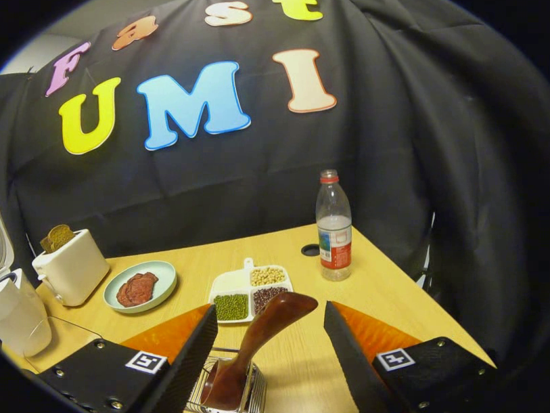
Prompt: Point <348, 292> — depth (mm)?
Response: The camera is 323 mm from point <348, 292>.

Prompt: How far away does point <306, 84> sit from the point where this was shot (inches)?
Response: Maybe 23.5 in.

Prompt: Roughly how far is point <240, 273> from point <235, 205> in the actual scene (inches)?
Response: 12.1 in or so.

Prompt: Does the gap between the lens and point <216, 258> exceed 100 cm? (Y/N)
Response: N

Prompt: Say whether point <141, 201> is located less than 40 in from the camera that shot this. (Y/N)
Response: Y

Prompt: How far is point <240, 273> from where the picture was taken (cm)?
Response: 41.3 cm.

